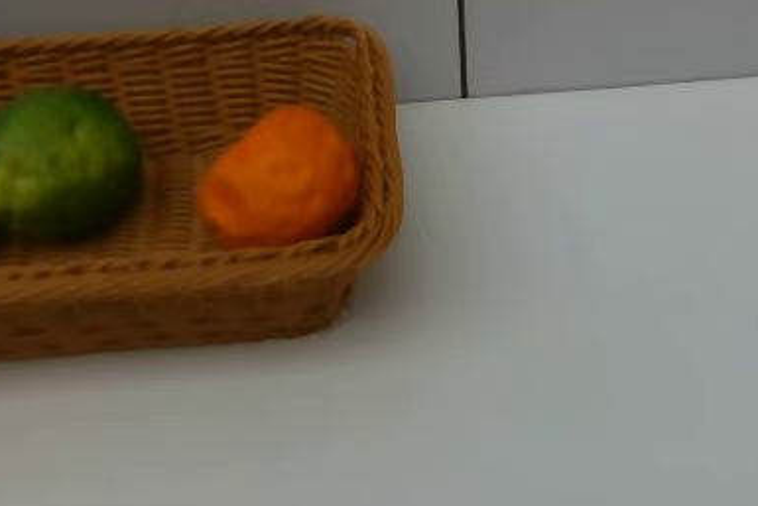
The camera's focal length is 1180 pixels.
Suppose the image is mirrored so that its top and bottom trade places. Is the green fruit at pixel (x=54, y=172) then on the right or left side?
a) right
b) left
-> b
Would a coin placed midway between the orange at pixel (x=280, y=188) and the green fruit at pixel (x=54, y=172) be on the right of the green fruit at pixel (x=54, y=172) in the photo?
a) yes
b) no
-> a
